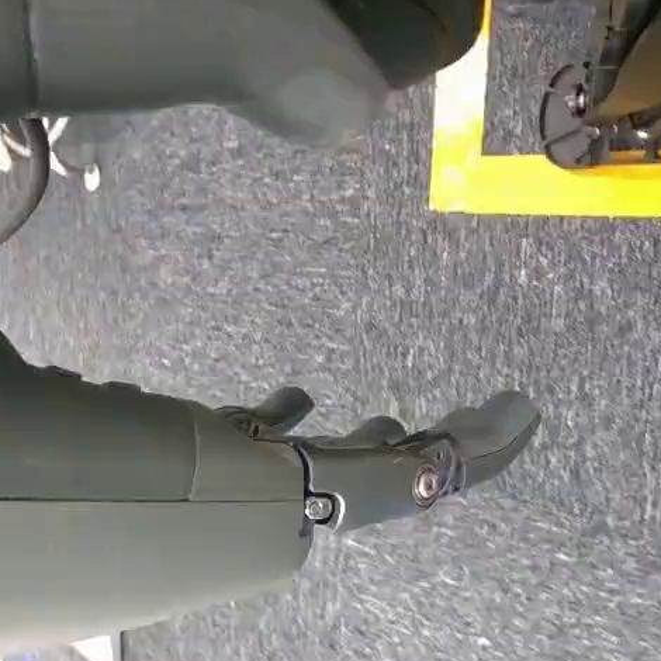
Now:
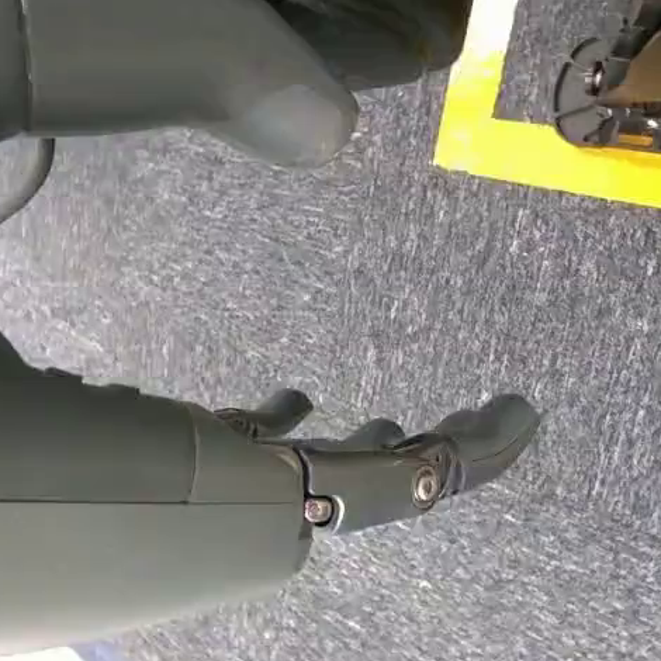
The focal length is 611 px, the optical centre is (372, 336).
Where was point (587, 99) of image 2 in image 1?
[573, 121]
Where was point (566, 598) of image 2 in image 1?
[637, 635]
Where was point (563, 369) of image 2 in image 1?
[592, 392]
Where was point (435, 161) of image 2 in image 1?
[430, 205]
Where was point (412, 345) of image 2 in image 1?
[434, 390]
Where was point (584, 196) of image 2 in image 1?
[585, 217]
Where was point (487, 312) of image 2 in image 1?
[505, 346]
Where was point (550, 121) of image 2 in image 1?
[539, 150]
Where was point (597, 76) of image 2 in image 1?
[580, 98]
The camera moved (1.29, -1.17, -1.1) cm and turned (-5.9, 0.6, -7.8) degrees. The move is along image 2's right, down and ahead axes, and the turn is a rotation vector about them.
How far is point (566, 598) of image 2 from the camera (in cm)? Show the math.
In image 1: (637, 635)
Lens distortion: small
Without the rotation = (637, 635) rotated by (5.9, -0.6, 7.8) degrees = (581, 590)
Shift in x = 581 - 566 = 15 px
Pixels from centre = 581 - 372 = 209 px
Depth = (focal length * move right - pixels from centre * move ahead) / shift = (611 * 1.29 - 209 * (-1.1)) / 15 = (788.19 - (-229.9)) / 15 = 1018.09 / 15 = 67.9 cm
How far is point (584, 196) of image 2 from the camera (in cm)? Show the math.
In image 1: (585, 217)
Lens distortion: small
Without the rotation = (585, 217) rotated by (5.9, -0.6, 7.8) degrees = (601, 181)
Shift in x = 601 - 584 = 17 px
Pixels from centre = 601 - 372 = 229 px
Depth = (focal length * move right - pixels from centre * move ahead) / shift = (611 * 1.29 - 229 * (-1.1)) / 17 = (788.19 - (-251.9)) / 17 = 1040.09 / 17 = 61.2 cm
